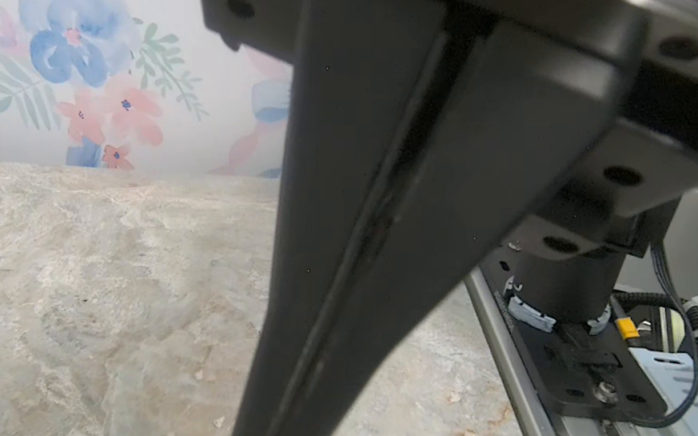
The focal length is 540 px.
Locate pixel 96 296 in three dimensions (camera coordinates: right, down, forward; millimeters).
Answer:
(-208, 60, 407)

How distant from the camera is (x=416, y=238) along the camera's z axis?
0.082 meters

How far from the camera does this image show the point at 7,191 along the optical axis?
0.548 m

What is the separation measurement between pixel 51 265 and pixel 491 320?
37.3 cm

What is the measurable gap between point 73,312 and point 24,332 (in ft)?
0.128

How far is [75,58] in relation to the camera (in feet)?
2.125

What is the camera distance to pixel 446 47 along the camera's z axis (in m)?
0.087

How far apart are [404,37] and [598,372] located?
36.2 cm

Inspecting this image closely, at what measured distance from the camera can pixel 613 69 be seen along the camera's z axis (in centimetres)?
8.4

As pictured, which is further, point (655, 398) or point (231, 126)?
point (231, 126)

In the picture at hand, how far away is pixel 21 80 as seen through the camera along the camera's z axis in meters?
0.653

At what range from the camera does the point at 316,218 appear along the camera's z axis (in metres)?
0.082

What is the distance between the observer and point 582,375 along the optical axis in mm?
390

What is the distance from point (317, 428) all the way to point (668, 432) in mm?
355

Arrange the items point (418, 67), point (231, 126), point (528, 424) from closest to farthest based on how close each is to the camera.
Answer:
point (418, 67), point (528, 424), point (231, 126)

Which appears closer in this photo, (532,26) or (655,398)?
(532,26)

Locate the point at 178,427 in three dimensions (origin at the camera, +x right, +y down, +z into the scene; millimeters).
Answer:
(-104, 120, 308)

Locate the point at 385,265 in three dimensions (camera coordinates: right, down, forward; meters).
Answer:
(0.005, 0.007, 0.082)

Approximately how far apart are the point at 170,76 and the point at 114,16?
0.308ft

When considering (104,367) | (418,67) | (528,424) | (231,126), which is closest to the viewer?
(418,67)

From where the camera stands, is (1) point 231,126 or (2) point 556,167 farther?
(1) point 231,126

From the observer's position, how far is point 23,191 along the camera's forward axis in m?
0.552

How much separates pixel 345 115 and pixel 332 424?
0.044 m
